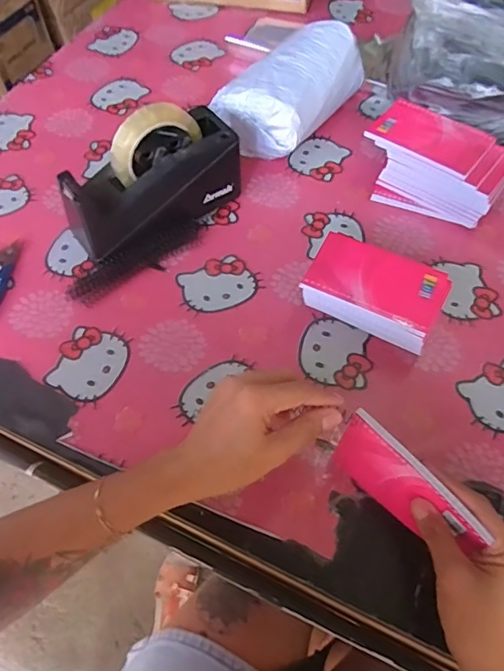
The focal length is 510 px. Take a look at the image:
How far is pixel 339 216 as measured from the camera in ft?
2.074

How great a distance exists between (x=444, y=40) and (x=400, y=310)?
13.37 inches

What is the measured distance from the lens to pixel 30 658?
1147 millimetres

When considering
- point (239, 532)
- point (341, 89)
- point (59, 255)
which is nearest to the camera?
point (239, 532)

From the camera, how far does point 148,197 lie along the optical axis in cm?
55.4

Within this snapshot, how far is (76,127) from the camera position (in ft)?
2.373

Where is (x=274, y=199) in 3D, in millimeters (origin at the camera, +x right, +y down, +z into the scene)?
(29, -174, 648)

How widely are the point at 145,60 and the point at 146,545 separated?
1.072 meters

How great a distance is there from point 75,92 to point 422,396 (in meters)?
0.669

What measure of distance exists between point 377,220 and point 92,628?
1.121 m

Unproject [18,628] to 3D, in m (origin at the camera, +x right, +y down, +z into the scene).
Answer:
(-0.541, 0.679, 1.178)

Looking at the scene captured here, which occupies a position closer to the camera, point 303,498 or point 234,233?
point 303,498

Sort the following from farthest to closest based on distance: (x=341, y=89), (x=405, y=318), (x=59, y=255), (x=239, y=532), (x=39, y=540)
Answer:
(x=341, y=89) → (x=59, y=255) → (x=405, y=318) → (x=239, y=532) → (x=39, y=540)

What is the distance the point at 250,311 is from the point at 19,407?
0.250 meters

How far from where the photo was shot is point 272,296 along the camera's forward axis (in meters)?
0.566

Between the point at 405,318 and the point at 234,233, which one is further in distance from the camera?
the point at 234,233

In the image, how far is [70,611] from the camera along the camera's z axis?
1.206m

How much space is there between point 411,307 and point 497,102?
30.5 centimetres

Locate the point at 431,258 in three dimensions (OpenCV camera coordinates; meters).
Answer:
(0.210, -0.090, 0.594)

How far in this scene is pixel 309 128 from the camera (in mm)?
643

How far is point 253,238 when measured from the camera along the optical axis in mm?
614

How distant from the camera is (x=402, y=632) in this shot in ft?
1.272

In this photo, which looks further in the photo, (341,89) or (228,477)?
(341,89)
